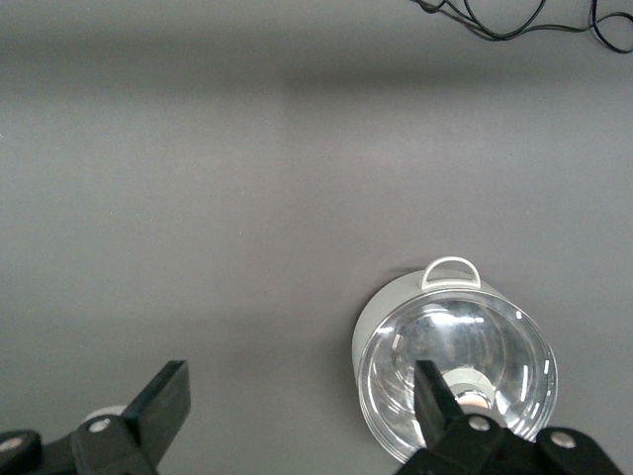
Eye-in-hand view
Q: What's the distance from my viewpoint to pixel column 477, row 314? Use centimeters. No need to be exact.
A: Approximately 52 cm.
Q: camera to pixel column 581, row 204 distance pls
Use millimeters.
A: About 559 mm from the camera.
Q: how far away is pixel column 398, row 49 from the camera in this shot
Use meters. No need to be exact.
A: 0.55 m from the camera.
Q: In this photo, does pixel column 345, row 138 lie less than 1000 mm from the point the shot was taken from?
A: yes
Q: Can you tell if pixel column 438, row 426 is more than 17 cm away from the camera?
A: no
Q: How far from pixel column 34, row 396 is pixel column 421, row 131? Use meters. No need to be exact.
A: Roughly 0.75 m in a straight line.
